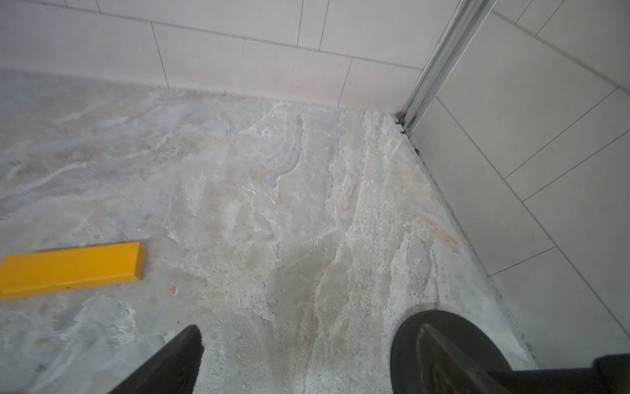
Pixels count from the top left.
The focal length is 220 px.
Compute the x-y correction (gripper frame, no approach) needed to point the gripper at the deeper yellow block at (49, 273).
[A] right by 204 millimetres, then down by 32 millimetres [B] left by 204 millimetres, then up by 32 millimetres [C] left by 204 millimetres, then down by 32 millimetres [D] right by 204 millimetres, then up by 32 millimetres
C

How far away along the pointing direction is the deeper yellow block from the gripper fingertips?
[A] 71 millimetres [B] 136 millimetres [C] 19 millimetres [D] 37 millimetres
A

